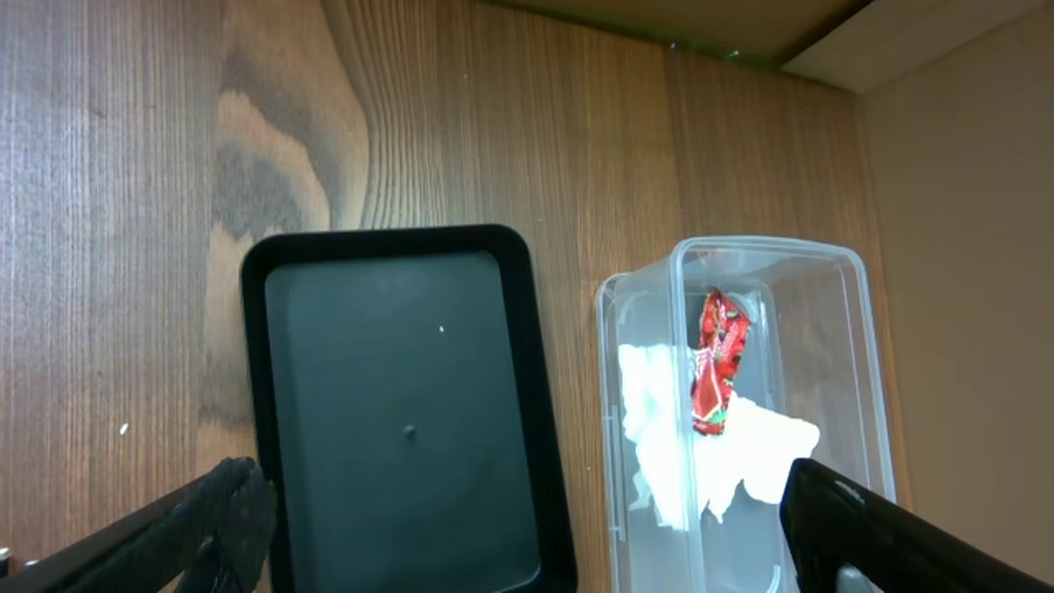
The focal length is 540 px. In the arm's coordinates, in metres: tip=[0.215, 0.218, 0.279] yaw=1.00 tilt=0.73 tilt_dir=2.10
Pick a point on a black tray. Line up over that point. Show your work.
Black tray: pixel (392, 331)
Where the gripper would land: (362, 417)
Gap right in the picture: about 0.017 m
Gap up in the picture: about 0.059 m
Picture right, in the arm's axes = (cos(yaw), sin(yaw)) = (cos(1.00), sin(1.00)) = (0.540, 0.841)
Picture up, in the arm's axes = (-sin(yaw), cos(yaw)) = (-0.841, 0.540)
Move = gap right * picture right + gap up * picture up = 0.017 * (0.540, 0.841) + 0.059 * (-0.841, 0.540) = (-0.040, 0.046) m
New position = tip + move = (0.215, 0.218) + (-0.040, 0.046) = (0.175, 0.264) m
Length of the move = sqrt((-0.040)^2 + 0.046^2) = 0.061 m
Lined up already (within 0.02 m)? 0.061 >= 0.02, so no
